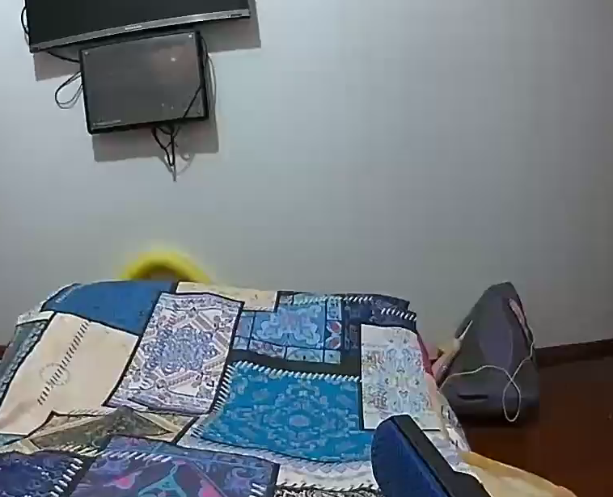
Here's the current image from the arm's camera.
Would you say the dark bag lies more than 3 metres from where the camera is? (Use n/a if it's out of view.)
No
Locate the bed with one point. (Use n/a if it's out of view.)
[526, 492]
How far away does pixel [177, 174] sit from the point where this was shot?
About 1.58 metres
